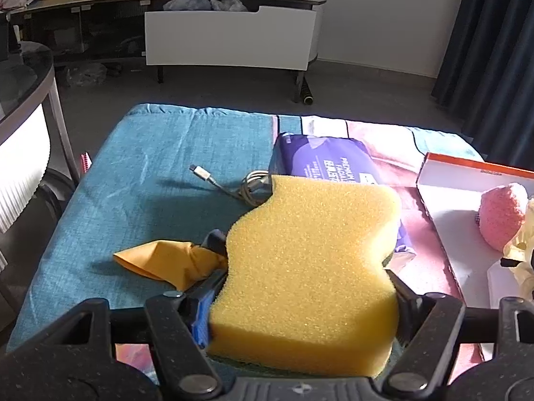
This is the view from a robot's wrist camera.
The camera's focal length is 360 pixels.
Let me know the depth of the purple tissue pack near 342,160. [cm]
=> The depth is 33.2 cm.
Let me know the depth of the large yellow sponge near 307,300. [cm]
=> The depth is 11.5 cm.
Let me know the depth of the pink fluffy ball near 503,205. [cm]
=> The depth is 34.8 cm.
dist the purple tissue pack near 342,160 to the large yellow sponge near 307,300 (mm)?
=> Around 230 mm, point to point.
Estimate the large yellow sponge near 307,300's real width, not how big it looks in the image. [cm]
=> It's about 5.9 cm across.
